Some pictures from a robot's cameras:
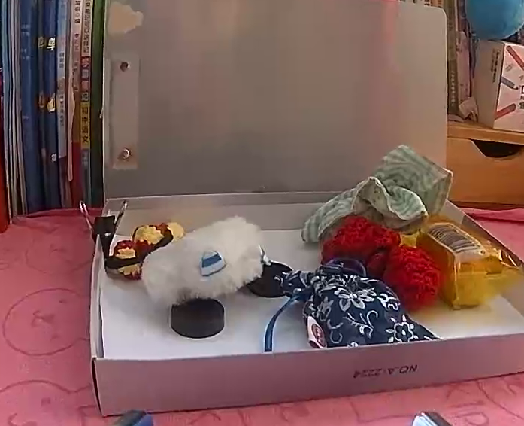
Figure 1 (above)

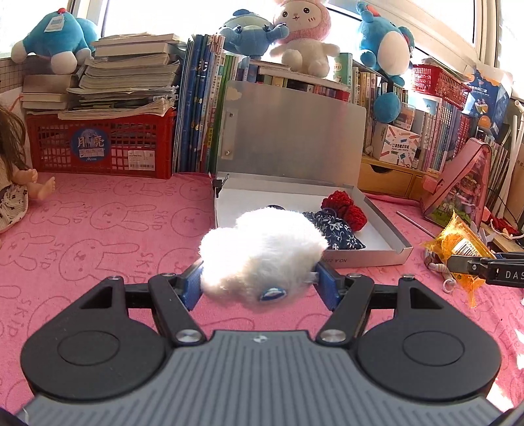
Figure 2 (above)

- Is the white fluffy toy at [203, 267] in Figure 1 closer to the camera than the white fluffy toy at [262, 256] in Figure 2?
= no
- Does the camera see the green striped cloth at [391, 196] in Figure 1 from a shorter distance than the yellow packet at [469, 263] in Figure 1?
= no
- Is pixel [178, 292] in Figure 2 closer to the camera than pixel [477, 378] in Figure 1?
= yes
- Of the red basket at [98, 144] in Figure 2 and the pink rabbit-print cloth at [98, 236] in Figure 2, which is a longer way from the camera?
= red basket
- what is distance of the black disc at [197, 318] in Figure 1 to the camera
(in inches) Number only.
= 13.0
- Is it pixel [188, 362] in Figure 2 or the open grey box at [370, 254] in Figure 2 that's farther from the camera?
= open grey box at [370, 254] in Figure 2
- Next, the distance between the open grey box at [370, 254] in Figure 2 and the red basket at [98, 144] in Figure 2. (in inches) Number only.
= 21.2
